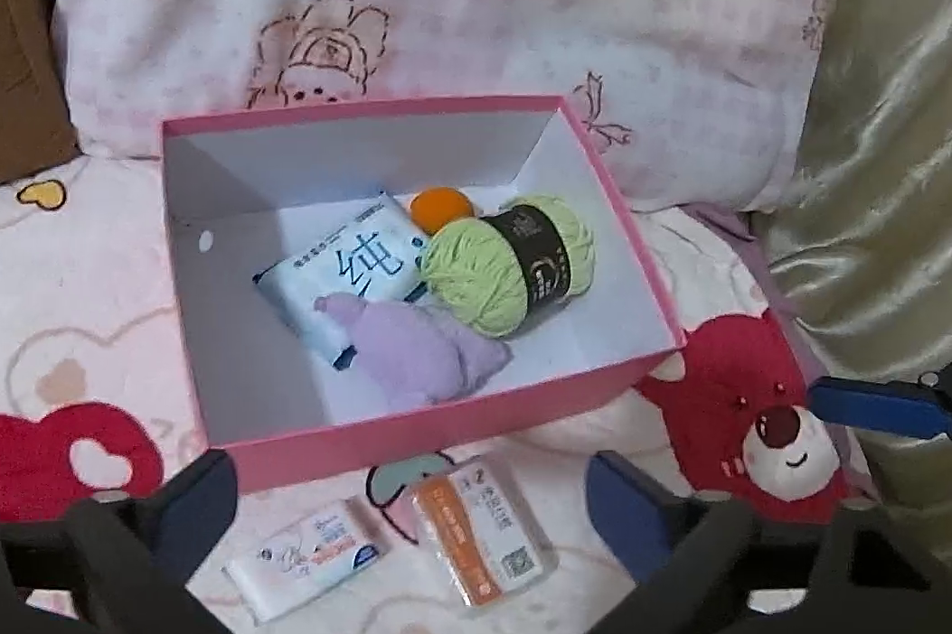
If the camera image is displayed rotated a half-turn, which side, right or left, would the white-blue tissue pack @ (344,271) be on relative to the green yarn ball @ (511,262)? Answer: Right.
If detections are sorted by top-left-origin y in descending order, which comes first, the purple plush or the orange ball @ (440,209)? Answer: The purple plush.
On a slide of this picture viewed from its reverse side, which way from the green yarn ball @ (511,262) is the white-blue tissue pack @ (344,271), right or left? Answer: Right.
